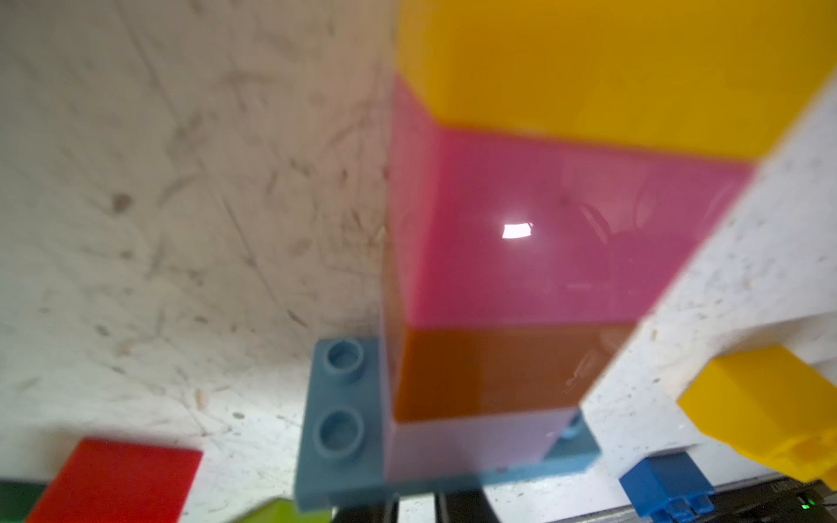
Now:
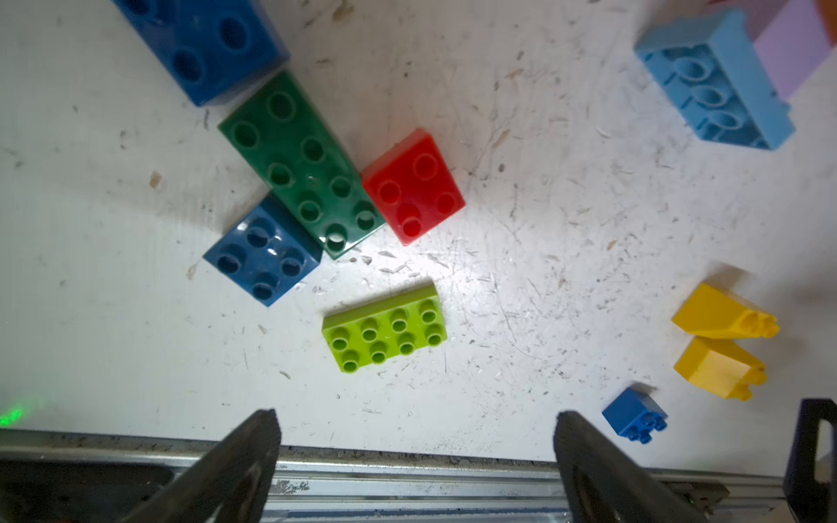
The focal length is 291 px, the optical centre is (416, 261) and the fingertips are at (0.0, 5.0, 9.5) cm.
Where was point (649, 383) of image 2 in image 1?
[678, 446]
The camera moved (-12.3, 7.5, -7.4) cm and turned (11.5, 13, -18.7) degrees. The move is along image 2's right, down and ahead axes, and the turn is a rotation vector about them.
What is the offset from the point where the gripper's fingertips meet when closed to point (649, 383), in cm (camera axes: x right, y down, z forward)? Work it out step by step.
Match in image 1: (678, 446)
Lens distortion: small
Corrected for the turn = (678, 446) rotated by (-11.5, -13, 18.7) degrees = (533, 574)
Parallax in y = 574 - 383 = 191 px
Pixels from centre = 574 - 261 = 313 px
Depth = (focal length × move down - pixels from centre × move ahead) / parallax = (291 × 7.5 - 313 × (-7.4)) / 191 = (2182.5 - (-2316.2)) / 191 = 4498.7 / 191 = 23.6 cm
Right of the camera ≈ 18.9 cm
Down from the camera ≈ 9.3 cm
Offset = (right, down, depth) - fingertips = (18.9, 9.3, 23.6) - (0.0, 5.0, 9.5) = (18.9, 4.3, 14.1) cm
Is that point where the fingertips would close? no
